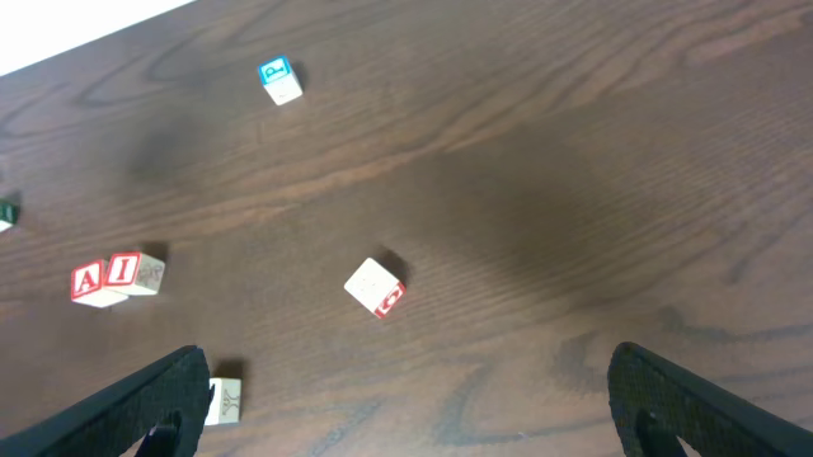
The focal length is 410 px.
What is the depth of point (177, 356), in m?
0.088
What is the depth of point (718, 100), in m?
0.338
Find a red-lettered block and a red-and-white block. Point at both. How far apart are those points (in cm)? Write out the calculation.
Red-lettered block: at (89, 292), depth ≈ 34.5 cm
Red-and-white block: at (374, 286), depth ≈ 30.0 cm
Difference across the image ≈ 24.4 cm
Depth difference = 34.5 - 30.0 = 4.5 cm
Straight-line distance = sqrt(difference across the image^2 + depth difference^2) = sqrt(24.4^2 + 4.5^2) = 24.8 cm
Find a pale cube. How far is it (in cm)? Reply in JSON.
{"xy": [224, 406], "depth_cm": 29.5}
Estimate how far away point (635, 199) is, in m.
0.318
